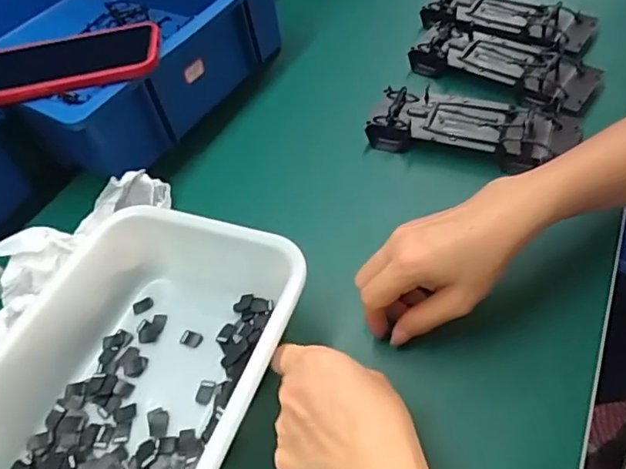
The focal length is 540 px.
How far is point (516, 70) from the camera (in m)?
0.568
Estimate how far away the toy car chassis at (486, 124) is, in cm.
52.6
